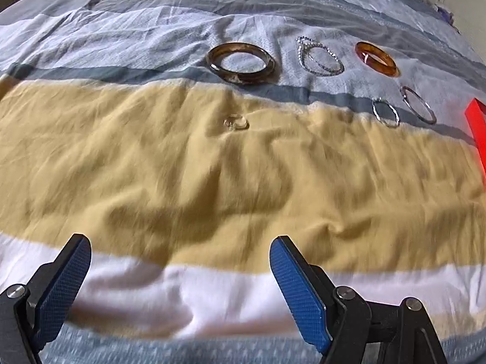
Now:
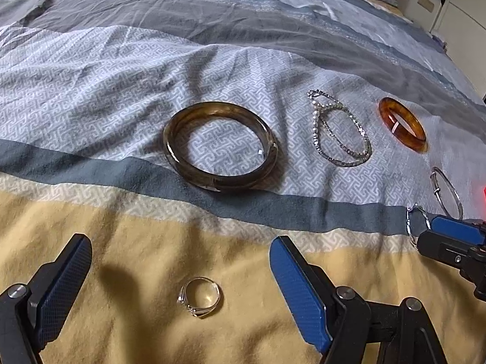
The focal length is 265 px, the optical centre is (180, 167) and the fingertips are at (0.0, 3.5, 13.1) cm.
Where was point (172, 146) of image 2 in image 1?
[212, 62]
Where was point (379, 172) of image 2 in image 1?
[347, 79]
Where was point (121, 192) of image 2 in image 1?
[187, 80]
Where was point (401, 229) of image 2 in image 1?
[368, 110]
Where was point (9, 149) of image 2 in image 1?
[109, 70]
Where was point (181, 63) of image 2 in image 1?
[211, 24]
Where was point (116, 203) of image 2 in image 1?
[185, 84]
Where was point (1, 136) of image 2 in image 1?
[102, 65]
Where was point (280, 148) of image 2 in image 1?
[277, 64]
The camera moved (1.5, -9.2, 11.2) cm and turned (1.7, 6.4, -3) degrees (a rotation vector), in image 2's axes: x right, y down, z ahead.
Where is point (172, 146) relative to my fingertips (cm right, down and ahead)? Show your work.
Same point in image 1: (212, 62)
Lens distortion: too large to triangulate
Estimated depth ≈ 16.7 cm
Right of the camera = (x - centre x) × depth / focal length = (172 - 180) × 16.7 / 265 = -0.5 cm
Down from the camera = (y - centre y) × depth / focal length = (146 - 167) × 16.7 / 265 = -1.3 cm
From the fingertips = (right, down, depth) - fingertips = (-0.5, -1.3, 16.7) - (0.0, 3.5, 13.1) = (-0.5, -4.8, 3.6) cm
Between the fingers? no
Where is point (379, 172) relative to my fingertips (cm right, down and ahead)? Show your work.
Same point in image 1: (347, 79)
Lens distortion: too large to triangulate
Estimated depth ≈ 17.3 cm
Right of the camera ≈ 16.4 cm
Down from the camera ≈ 0.5 cm
From the fingertips = (right, down, depth) - fingertips = (16.4, 0.5, 17.3) - (0.0, 3.5, 13.1) = (16.4, -3.0, 4.2) cm
Between the fingers? no
